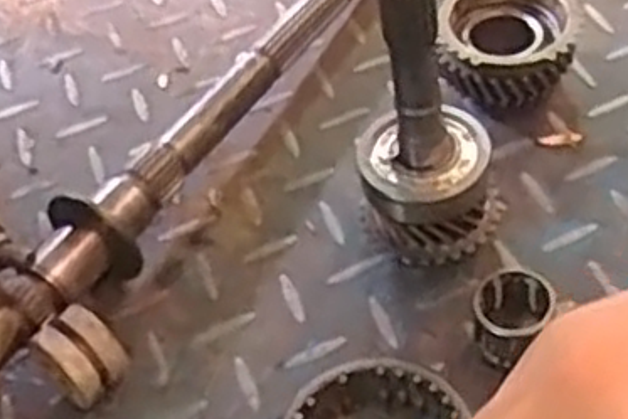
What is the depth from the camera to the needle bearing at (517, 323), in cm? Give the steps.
Opposite edges: (545, 278), (482, 357)
Real size across the line of sight: about 3.6 cm
Size in pixels = sqrt((545 - 482)^2 + (357 - 278)^2) = 101 px
Focal length: about 1060 px
Distance = focal length * real size / size in pixels = 1060 * 3.6 / 101 = 37.8 cm
